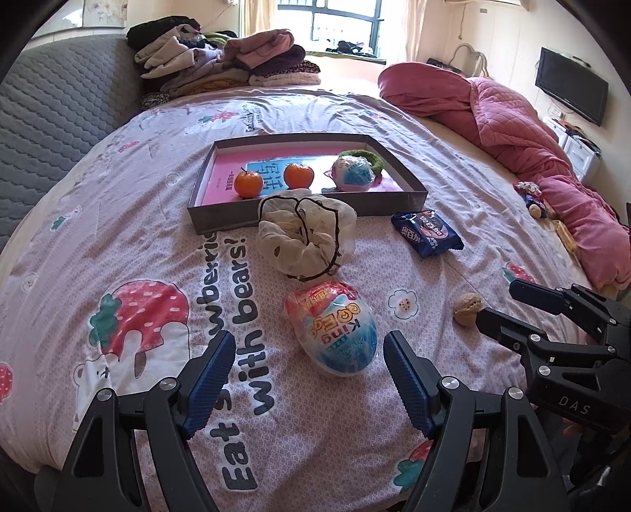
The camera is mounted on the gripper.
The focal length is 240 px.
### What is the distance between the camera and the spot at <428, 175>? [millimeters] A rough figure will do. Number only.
391

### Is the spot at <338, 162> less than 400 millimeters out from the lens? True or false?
true

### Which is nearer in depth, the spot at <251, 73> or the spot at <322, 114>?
spot at <322, 114>

